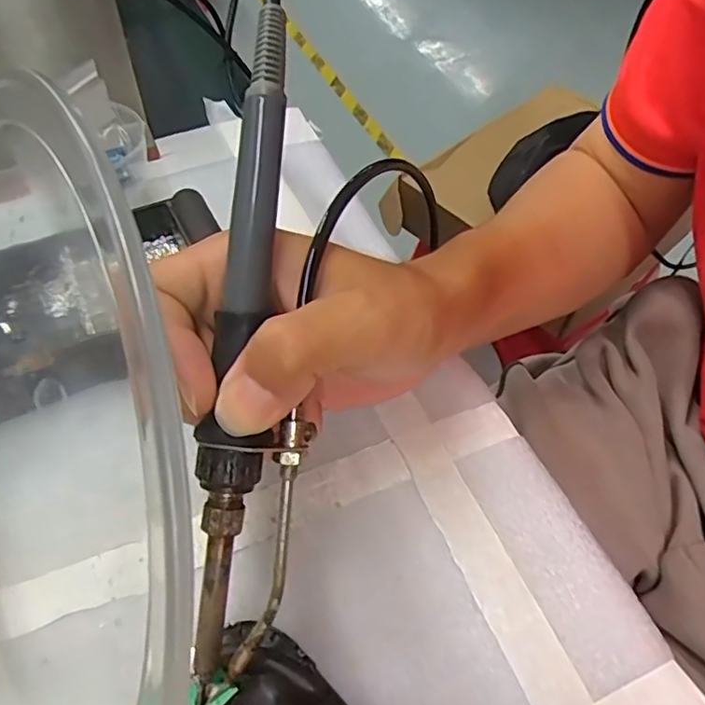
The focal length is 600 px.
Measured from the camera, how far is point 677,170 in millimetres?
327

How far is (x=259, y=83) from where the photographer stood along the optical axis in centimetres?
17.8

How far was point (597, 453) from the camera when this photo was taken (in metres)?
0.364

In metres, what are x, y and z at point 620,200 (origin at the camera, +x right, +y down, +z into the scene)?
(0.158, -0.089, 0.352)

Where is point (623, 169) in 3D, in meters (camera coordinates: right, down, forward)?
(0.160, -0.109, 0.354)

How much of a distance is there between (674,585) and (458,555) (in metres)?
0.182

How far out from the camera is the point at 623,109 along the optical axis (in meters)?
0.328

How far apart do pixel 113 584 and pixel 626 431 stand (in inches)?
11.72

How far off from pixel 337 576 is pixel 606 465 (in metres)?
0.215

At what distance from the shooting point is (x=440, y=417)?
0.848ft

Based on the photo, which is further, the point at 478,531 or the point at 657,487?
the point at 657,487

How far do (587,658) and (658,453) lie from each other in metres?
0.194

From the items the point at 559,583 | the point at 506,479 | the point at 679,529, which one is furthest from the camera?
the point at 679,529

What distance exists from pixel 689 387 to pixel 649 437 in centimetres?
4.0

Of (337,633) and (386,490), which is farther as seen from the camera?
(386,490)

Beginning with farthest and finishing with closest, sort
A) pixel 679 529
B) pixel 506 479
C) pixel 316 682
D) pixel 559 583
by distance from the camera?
pixel 679 529 > pixel 506 479 > pixel 559 583 > pixel 316 682

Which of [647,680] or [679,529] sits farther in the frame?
[679,529]

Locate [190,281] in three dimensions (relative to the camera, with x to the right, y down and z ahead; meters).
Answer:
(-0.050, -0.022, 0.181)

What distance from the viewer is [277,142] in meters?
0.182

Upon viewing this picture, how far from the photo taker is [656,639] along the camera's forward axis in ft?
0.685

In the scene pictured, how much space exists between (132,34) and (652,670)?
54.8 cm

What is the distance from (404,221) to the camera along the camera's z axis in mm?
750

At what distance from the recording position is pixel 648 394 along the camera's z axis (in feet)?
1.215
